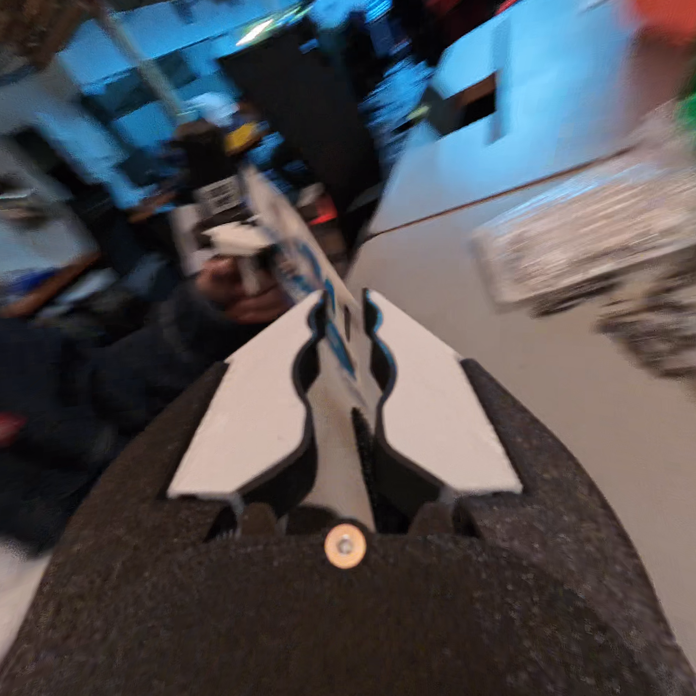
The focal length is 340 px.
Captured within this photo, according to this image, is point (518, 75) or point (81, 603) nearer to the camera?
point (81, 603)

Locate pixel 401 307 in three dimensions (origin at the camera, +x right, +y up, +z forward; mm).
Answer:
(53, 43, 338)

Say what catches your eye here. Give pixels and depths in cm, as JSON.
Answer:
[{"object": "sheet", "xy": [341, 352], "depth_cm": 18.4}]

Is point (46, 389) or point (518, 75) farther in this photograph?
point (518, 75)

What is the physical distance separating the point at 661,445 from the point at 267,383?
0.197 m

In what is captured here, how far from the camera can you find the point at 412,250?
0.394m

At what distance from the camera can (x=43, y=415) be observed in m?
0.328

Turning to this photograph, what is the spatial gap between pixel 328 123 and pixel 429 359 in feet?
3.509

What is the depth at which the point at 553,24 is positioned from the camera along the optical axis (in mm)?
698

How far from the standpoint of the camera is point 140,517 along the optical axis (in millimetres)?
61

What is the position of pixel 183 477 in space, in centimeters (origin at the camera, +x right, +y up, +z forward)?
(-3.2, -2.4, 6.7)

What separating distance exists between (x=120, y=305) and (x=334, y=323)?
6.754 ft

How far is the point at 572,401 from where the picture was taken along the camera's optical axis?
0.669 feet

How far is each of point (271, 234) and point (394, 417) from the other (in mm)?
191

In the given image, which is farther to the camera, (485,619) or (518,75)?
(518,75)

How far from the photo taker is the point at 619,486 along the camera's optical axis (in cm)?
17.0

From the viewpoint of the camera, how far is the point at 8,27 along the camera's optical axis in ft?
13.910

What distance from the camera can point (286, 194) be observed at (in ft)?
12.078
